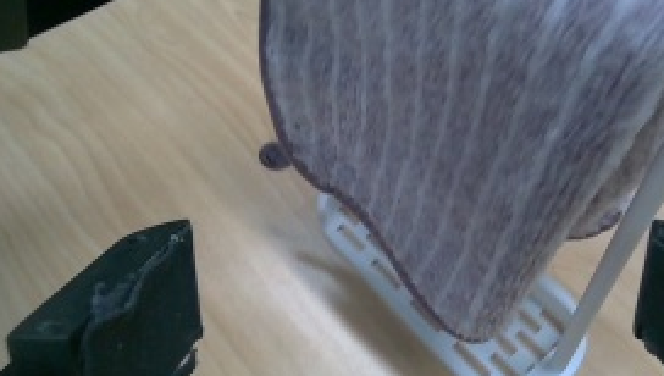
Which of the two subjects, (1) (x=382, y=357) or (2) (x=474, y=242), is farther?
(1) (x=382, y=357)

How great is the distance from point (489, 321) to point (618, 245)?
0.169 feet

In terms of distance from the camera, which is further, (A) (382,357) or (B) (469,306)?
(A) (382,357)

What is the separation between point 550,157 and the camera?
0.128m

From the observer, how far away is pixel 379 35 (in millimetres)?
162

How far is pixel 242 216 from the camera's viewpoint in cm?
32.8

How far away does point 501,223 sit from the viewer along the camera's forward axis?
152mm

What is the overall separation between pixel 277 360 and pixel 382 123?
14.3 centimetres

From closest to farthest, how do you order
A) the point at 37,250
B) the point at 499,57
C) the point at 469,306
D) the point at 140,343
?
the point at 140,343, the point at 499,57, the point at 469,306, the point at 37,250

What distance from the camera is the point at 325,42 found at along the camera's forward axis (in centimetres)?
18.6

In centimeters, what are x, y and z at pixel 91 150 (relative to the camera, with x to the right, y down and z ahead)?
(-16.7, -2.6, 38.5)

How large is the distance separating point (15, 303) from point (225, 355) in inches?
5.21

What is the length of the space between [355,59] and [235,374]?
0.169 m

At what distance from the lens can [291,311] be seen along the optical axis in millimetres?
281

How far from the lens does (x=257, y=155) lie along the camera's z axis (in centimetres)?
35.9

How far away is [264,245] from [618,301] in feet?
0.636

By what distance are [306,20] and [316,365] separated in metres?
0.162

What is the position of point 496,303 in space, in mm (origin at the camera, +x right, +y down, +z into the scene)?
(56, 39, 173)

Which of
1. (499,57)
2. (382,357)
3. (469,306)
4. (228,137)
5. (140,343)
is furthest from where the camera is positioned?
(228,137)

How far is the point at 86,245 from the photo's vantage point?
330mm

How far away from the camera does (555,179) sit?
130 mm

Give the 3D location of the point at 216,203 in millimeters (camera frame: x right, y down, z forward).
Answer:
(-71, 10, 337)

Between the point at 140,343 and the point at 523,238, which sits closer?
the point at 140,343
